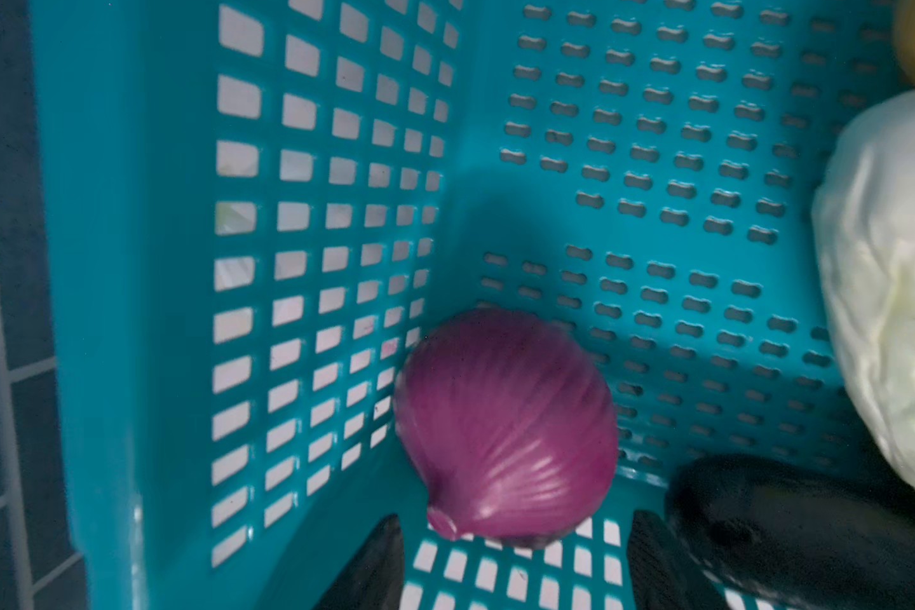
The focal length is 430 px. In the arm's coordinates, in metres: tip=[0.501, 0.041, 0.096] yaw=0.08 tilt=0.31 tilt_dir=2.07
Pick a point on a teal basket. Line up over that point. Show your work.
Teal basket: at (406, 94)
Going straight down, the gripper lands at: (521, 471)
Offset right in the picture ≈ -0.037 m
Offset up in the picture ≈ 0.095 m
Picture right, in the arm's axes = (cos(yaw), sin(yaw)) = (cos(0.08), sin(0.08)) = (0.997, 0.080)
Picture up, in the arm's axes = (-sin(yaw), cos(yaw)) = (-0.080, 0.997)
Move = offset right × picture right + offset up × picture up = -0.037 × (0.997, 0.080) + 0.095 × (-0.080, 0.997) = (-0.044, 0.092) m
Goal = tip + move = (0.501, 0.041) + (-0.044, 0.092) = (0.457, 0.133) m
Length of the move = √((-0.044)² + 0.092²) = 0.102 m
Lined up before the move (within 0.02 m)? 0.102 ≥ 0.02, so no
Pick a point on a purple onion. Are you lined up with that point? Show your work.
Purple onion: at (503, 396)
Going straight down, the gripper lands at: (521, 471)
Offset right in the picture ≈ -0.006 m
Offset up in the picture ≈ 0.018 m
Picture right, in the arm's axes = (cos(yaw), sin(yaw)) = (cos(0.08), sin(0.08)) = (0.997, 0.080)
Picture up, in the arm's axes = (-sin(yaw), cos(yaw)) = (-0.080, 0.997)
Move = offset right × picture right + offset up × picture up = -0.006 × (0.997, 0.080) + 0.018 × (-0.080, 0.997) = (-0.007, 0.017) m
Goal = tip + move = (0.501, 0.041) + (-0.007, 0.017) = (0.494, 0.058) m
Length of the move = √((-0.007)² + 0.017²) = 0.018 m
Lined up (within 0.02 m)? 0.018 < 0.02, so yes
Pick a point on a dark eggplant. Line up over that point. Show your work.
Dark eggplant: at (842, 549)
Going straight down, the gripper lands at: (521, 471)
Offset right in the picture ≈ 0.097 m
Offset up in the picture ≈ -0.032 m
Picture right, in the arm's axes = (cos(yaw), sin(yaw)) = (cos(0.08), sin(0.08)) = (0.997, 0.080)
Picture up, in the arm's axes = (-sin(yaw), cos(yaw)) = (-0.080, 0.997)
Move = offset right × picture right + offset up × picture up = 0.097 × (0.997, 0.080) + (-0.032) × (-0.080, 0.997) = (0.099, -0.024) m
Goal = tip + move = (0.501, 0.041) + (0.099, -0.024) = (0.600, 0.017) m
Length of the move = √(0.099² + (-0.024)²) = 0.102 m
Lined up before the move (within 0.02 m)? 0.102 ≥ 0.02, so no
